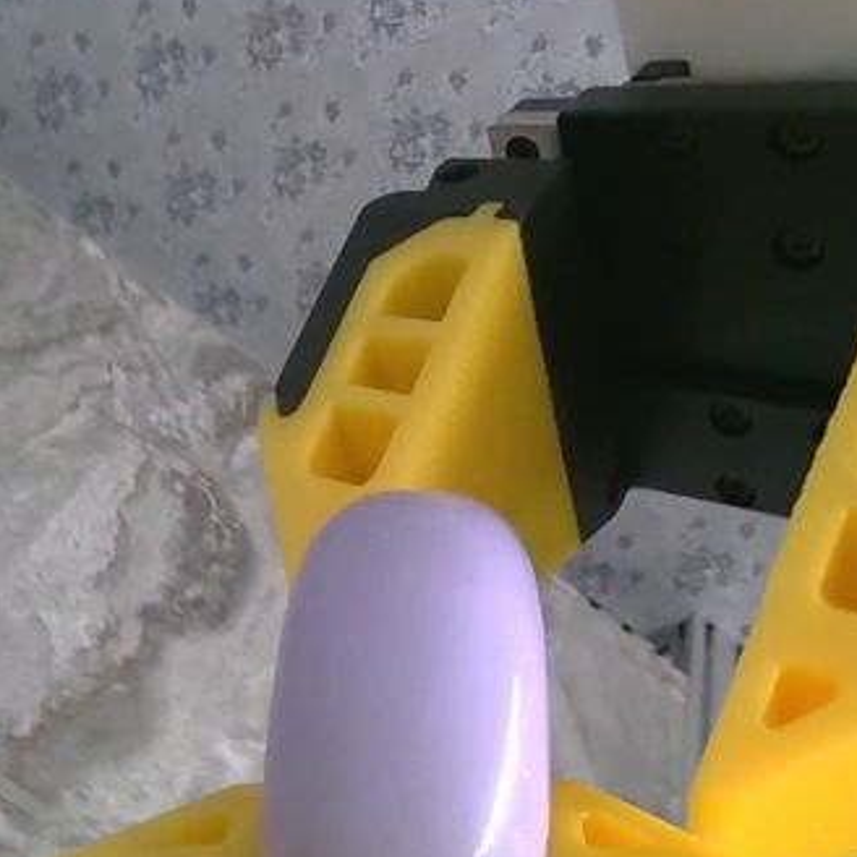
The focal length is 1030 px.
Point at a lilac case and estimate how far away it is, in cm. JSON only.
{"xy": [408, 704], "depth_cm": 6.7}
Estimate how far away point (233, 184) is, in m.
0.721
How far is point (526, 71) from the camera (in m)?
0.632
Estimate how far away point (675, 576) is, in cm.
76.8
